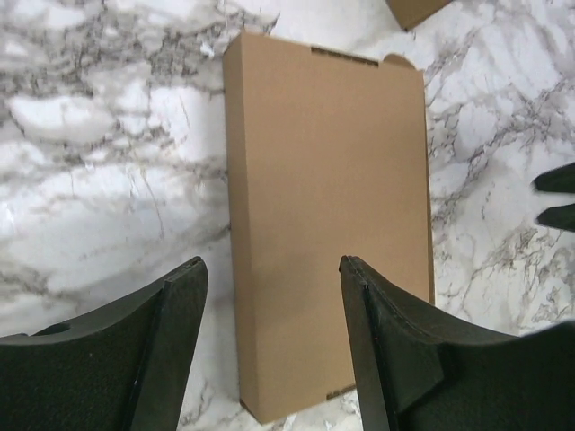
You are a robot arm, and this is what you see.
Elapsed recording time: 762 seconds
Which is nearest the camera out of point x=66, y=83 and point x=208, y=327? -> Point x=66, y=83 is nearer.
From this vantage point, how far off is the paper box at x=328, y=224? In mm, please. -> The depth is 199 mm.
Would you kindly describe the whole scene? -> A flat, brown cardboard box lies on a white and grey marbled surface, with two black gripper fingers reaching in from the bottom of the view. Part of another brown object is visible at the top edge, and dark finger-like shapes appear at the right edge.
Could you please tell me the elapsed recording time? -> The elapsed recording time is 762 seconds.
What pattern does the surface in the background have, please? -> White with grey marble veining
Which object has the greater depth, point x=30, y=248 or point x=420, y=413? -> Point x=30, y=248, it's more distant.
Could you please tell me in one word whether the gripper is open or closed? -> Open
